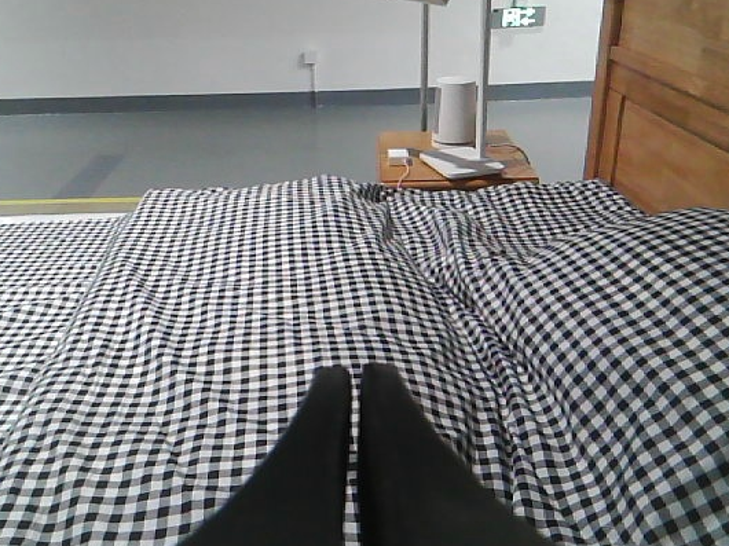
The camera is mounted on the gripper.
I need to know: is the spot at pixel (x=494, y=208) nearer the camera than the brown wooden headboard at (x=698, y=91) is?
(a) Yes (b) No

b

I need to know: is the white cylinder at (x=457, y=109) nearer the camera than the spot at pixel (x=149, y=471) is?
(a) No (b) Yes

a

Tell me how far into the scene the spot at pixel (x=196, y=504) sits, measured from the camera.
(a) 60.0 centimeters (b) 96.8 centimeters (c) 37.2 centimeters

a

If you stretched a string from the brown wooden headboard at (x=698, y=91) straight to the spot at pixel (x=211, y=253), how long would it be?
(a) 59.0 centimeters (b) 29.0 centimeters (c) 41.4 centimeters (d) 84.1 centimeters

d

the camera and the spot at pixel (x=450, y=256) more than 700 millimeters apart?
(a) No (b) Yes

b

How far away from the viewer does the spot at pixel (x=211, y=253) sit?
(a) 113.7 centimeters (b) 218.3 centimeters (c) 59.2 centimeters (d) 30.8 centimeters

a

